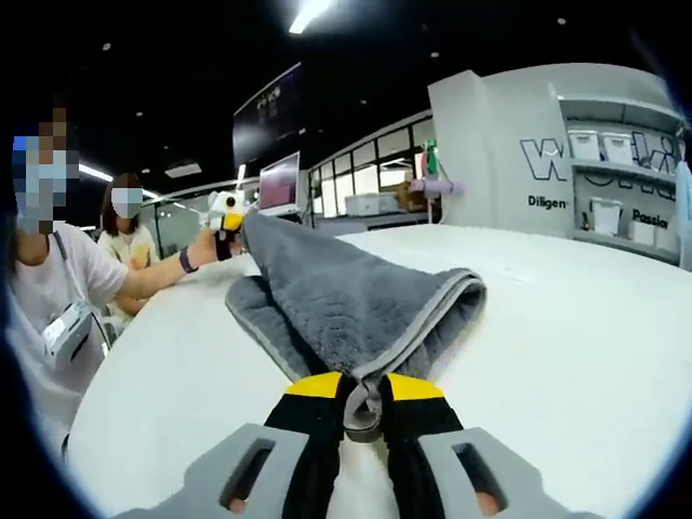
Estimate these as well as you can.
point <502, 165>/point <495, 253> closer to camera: Point <495, 253>
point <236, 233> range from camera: 0.399 m
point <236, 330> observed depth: 0.219 m
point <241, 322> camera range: 0.234 m
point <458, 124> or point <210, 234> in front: Point <210, 234>
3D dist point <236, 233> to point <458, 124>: 2.854 m
